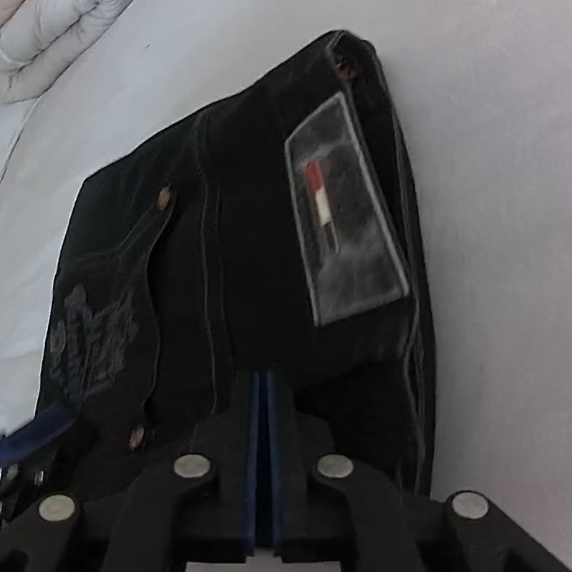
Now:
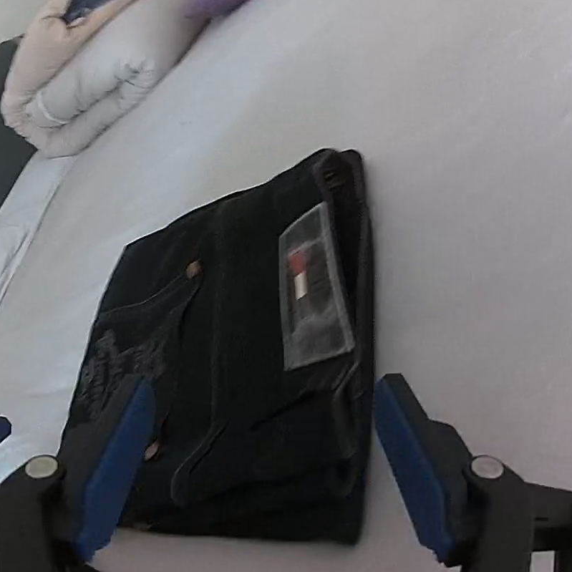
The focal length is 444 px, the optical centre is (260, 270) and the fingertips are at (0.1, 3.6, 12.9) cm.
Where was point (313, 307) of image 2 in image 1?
[345, 236]
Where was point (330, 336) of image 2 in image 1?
[375, 276]
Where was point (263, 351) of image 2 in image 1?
[278, 299]
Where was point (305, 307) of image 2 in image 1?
[333, 236]
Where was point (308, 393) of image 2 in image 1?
[362, 363]
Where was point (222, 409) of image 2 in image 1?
[225, 380]
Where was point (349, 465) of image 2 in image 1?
[416, 466]
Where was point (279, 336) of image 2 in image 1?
[301, 279]
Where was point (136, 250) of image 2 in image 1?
[98, 183]
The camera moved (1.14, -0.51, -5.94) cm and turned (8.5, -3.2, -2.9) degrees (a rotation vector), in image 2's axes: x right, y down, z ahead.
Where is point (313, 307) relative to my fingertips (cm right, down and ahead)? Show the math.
Same point in image 1: (345, 236)
Lens distortion: small
Without the rotation = (345, 236) rotated by (-8.5, 3.2, 2.9) degrees = (371, 307)
Parallax in x = 371 - 313 = 58 px
Pixels from centre = 371 - 260 = 111 px
Depth = (focal length × move right - pixels from centre × move ahead) / parallax = (444 × 1.14 - 111 × (-5.94)) / 58 = (506.16 - (-659.34)) / 58 = 1165.5 / 58 = 20.1 cm
Right of the camera = (x - centre x) × depth / focal length = (313 - 260) × 20.1 / 444 = 2.4 cm
Down from the camera = (y - centre y) × depth / focal length = (307 - 270) × 20.1 / 444 = 1.7 cm
Offset = (right, down, depth) - fingertips = (2.4, 1.7, 20.1) - (0.1, 3.6, 12.9) = (2.3, -1.9, 7.2) cm
Between the fingers? no
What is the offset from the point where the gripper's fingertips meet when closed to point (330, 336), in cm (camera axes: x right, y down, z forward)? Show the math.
Same point in image 1: (375, 276)
Lens distortion: small
Without the rotation = (375, 276) rotated by (-8.5, 3.2, 2.9) degrees = (402, 350)
Parallax in x = 402 - 330 = 72 px
Pixels from centre = 402 - 260 = 142 px
Depth = (focal length × move right - pixels from centre × move ahead) / parallax = (444 × 1.14 - 142 × (-5.94)) / 72 = (506.16 - (-843.48)) / 72 = 1349.64 / 72 = 18.7 cm
Right of the camera = (x - centre x) × depth / focal length = (330 - 260) × 18.7 / 444 = 2.9 cm
Down from the camera = (y - centre y) × depth / focal length = (336 - 270) × 18.7 / 444 = 2.8 cm
Offset = (right, down, depth) - fingertips = (2.9, 2.8, 18.7) - (0.1, 3.6, 12.9) = (2.8, -0.8, 5.8) cm
Between the fingers? no
